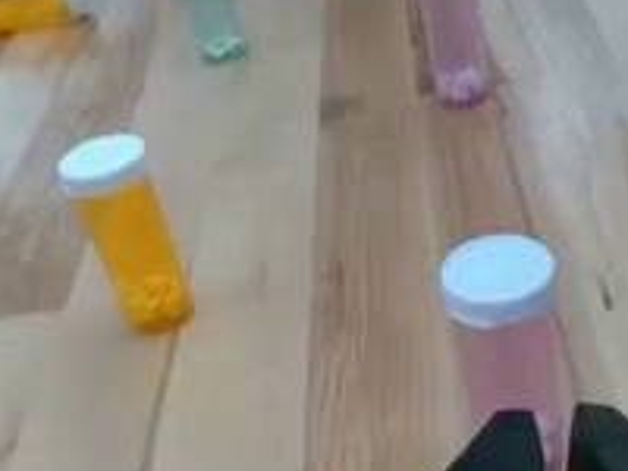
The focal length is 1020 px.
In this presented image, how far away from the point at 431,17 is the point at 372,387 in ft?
0.578

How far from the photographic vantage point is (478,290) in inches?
8.87

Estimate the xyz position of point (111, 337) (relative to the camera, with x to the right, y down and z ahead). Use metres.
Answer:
(-0.065, 0.034, 0.348)

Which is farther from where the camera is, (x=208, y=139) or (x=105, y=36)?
(x=105, y=36)

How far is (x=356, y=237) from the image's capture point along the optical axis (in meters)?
0.366

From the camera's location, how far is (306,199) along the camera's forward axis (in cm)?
39.4

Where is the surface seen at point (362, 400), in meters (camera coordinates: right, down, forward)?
(0.015, 0.048, 0.294)

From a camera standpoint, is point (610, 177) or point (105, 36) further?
point (105, 36)

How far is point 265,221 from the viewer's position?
38.7cm

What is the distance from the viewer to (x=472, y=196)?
371 millimetres

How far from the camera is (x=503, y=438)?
9.4 cm

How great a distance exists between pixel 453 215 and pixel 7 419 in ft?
0.531

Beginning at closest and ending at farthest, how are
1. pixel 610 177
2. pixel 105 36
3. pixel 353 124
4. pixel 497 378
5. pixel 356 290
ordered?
1. pixel 497 378
2. pixel 356 290
3. pixel 610 177
4. pixel 353 124
5. pixel 105 36

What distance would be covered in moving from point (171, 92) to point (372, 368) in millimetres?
238

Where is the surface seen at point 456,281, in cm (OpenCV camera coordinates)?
(3.3, 1.0, 22.9)

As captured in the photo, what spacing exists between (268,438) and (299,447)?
11mm

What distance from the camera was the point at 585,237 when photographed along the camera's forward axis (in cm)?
33.6

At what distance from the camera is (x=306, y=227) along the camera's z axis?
0.377 meters

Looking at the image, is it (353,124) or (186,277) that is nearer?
(186,277)

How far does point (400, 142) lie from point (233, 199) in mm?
71

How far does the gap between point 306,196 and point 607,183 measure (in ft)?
0.377

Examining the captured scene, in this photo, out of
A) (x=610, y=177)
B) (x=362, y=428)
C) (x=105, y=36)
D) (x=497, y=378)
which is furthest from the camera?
(x=105, y=36)

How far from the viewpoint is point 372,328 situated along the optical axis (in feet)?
1.052
